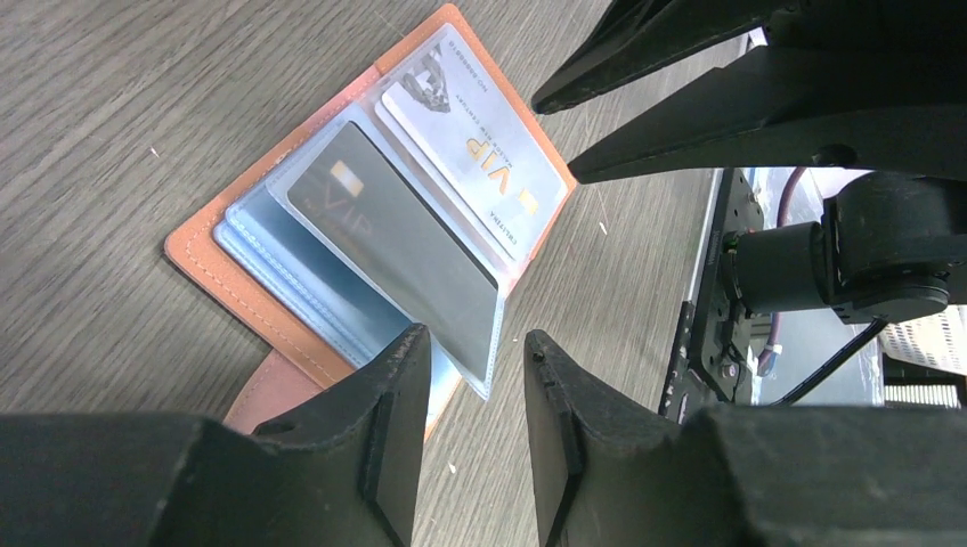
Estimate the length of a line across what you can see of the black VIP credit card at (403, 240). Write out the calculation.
Real size: about 8.5 cm
Opposite edges: (316, 158), (493, 325)
Size in the image = sqrt((493 - 316)^2 + (325 - 158)^2) = 243 px
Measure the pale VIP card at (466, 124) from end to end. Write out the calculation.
Real size: about 9.1 cm
Opposite edges: (411, 58), (547, 222)
Size in the image = sqrt((547 - 411)^2 + (222 - 58)^2) = 213 px
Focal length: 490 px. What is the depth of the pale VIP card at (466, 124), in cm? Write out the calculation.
Distance from the camera = focal length * real size / size in the image = 490 * 9.1 / 213 = 20.9 cm
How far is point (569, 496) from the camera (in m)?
0.069
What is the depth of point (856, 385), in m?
0.637
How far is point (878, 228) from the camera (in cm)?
28.8
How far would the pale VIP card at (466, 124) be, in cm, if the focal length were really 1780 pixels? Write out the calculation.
Distance from the camera = focal length * real size / size in the image = 1780 * 9.1 / 213 = 76.0 cm
